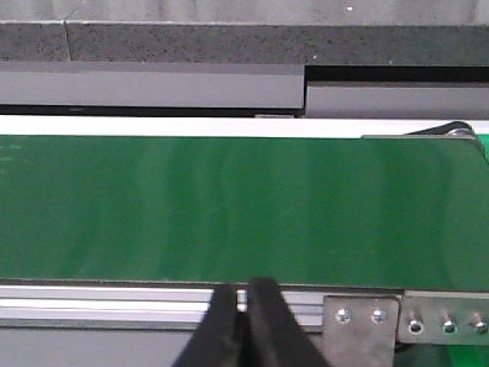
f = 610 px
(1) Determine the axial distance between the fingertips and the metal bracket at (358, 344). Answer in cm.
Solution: 13.8 cm
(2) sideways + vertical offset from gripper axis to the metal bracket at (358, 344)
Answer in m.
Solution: right 0.051 m, down 0.107 m
